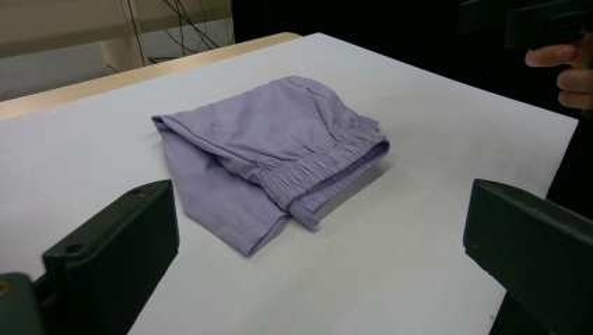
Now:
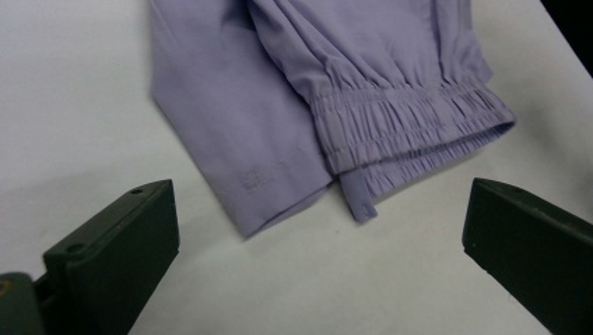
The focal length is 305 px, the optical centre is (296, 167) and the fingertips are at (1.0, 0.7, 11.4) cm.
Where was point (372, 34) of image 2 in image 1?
[285, 139]
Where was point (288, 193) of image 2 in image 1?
[262, 227]
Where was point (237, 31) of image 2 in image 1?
[215, 170]
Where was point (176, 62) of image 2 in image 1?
[191, 193]
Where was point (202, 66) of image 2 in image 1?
[203, 191]
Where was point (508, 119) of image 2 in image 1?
[377, 142]
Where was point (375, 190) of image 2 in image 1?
[310, 208]
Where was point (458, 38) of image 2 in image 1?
[337, 117]
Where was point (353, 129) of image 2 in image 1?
[283, 184]
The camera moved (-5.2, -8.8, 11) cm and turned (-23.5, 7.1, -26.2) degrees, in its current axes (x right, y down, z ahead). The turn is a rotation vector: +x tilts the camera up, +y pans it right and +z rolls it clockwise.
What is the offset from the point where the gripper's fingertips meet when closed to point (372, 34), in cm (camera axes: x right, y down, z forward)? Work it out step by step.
Same point in image 1: (285, 139)
Lens distortion: small
Corrected for the turn = (285, 139) rotated by (23.5, -7.1, 26.2) degrees = (290, -8)
Disparity in x = 290 - 372 = -82 px
Pixels from centre = 290 - 296 = -6 px
Depth = (focal length * move right - pixels from centre * move ahead) / disparity = (305 * (-5.2) - (-6) * 11) / (-82) = (-1586 - (-66)) / (-82) = -1520 / (-82) = 18.5 cm
Right of the camera: about 4.7 cm
Down from the camera: about -8.2 cm
From the fingertips = (right, down, depth) - fingertips = (4.7, -8.2, 18.5) - (1.0, 0.7, 11.4) = (3.7, -8.9, 7.1) cm
Would the fingertips close on that exact spot? no
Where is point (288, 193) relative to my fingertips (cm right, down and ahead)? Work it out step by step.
Same point in image 1: (262, 227)
Lens distortion: small
Corrected for the turn = (262, 227) rotated by (23.5, -7.1, 26.2) degrees = (228, 73)
Disparity in y = 73 - 193 = -120 px
Pixels from centre = 73 - 167 = -94 px
Depth = (focal length * move down - pixels from centre * move ahead) / disparity = (305 * (-8.8) - (-94) * 11) / (-120) = (-2684 - (-1034)) / (-120) = -1650 / (-120) = 13.8 cm
Right of the camera = (x - centre x) * depth / focal length = (288 - 296) * 13.8 / 305 = -0.4 cm
Down from the camera = (y - centre y) * depth / focal length = (193 - 167) * 13.8 / 305 = 1.2 cm
From the fingertips = (right, down, depth) - fingertips = (-0.4, 1.2, 13.8) - (1.0, 0.7, 11.4) = (-1.4, 0.5, 2.4) cm
Would the fingertips close on that exact spot? no
